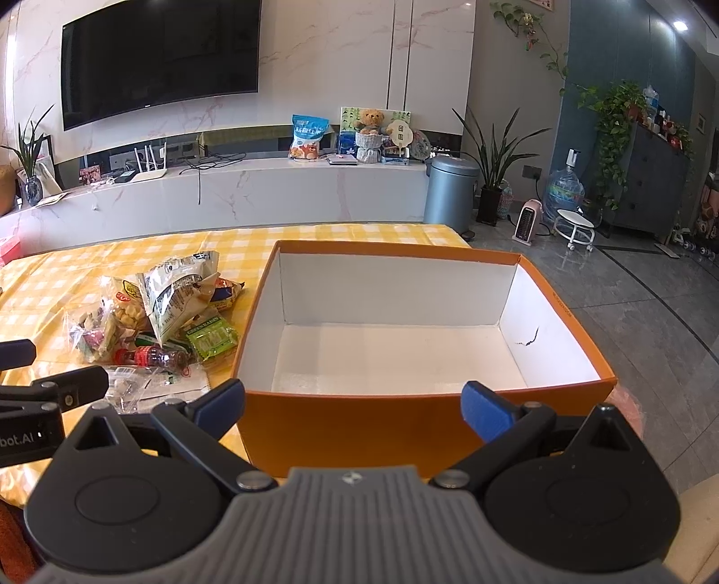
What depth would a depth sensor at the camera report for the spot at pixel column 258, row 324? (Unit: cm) 25.8 cm
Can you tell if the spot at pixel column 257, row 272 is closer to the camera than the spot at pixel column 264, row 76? yes
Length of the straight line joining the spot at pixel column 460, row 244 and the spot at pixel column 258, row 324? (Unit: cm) 52.7 cm
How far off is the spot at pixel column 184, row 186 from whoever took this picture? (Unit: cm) 147.5 cm
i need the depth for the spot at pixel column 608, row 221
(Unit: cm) 201.1 cm
